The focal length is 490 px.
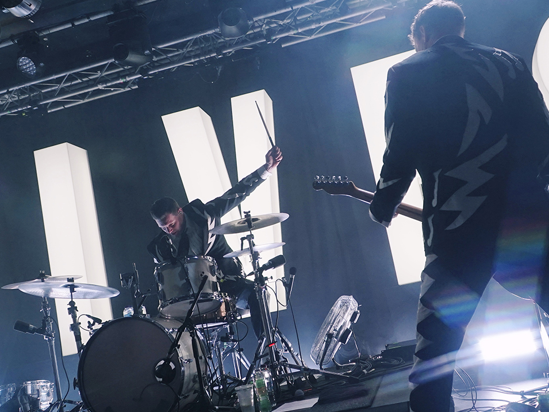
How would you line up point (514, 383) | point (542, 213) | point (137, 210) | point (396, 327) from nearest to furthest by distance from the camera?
point (542, 213) < point (514, 383) < point (396, 327) < point (137, 210)

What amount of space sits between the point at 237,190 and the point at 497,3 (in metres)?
3.72

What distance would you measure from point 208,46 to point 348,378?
410 cm

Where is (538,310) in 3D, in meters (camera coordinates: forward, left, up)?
(3.10, -1.71, -0.68)

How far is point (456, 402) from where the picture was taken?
351 centimetres

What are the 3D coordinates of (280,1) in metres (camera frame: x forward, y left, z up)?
(5.44, -0.07, 2.28)

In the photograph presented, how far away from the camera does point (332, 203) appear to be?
5818 millimetres

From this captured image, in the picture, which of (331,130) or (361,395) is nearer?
(361,395)

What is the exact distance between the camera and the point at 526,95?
5.66ft

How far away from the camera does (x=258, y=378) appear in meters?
3.34

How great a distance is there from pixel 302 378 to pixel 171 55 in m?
4.05

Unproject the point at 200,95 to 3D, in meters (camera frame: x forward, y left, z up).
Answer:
(6.49, 0.97, 1.46)

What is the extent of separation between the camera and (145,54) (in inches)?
222

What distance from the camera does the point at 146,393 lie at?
3526 mm

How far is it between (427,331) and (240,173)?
15.0 feet

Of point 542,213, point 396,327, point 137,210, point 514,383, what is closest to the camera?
point 542,213

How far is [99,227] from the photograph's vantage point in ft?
21.6

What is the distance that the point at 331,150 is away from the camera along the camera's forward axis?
5.89 metres

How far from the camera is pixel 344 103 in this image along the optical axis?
19.5 feet

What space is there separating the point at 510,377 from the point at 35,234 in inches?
237

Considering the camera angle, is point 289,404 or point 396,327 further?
point 396,327

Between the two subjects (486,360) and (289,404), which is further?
(486,360)

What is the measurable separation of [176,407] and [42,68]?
4.42 m
